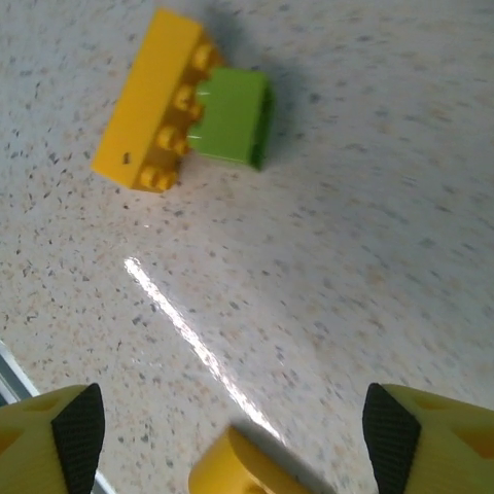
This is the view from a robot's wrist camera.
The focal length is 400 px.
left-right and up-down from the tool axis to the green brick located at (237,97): right: 0.001 m, up: 0.059 m
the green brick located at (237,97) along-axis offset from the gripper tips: 0.079 m
